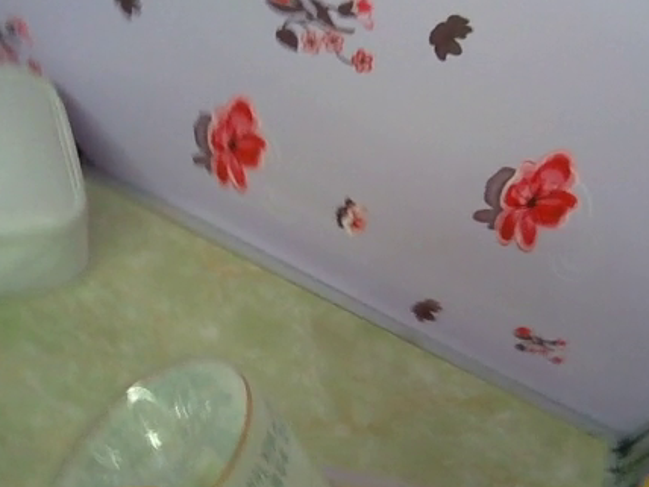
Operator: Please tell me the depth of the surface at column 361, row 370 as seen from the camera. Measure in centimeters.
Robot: around 64.3 centimeters
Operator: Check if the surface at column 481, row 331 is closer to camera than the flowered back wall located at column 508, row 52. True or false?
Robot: false
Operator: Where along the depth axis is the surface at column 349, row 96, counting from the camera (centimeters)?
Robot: around 59.3 centimeters
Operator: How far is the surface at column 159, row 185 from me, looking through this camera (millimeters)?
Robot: around 763 millimeters
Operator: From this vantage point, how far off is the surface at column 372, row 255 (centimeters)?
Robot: around 69.1 centimeters
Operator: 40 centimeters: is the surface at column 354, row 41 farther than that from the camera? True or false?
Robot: true
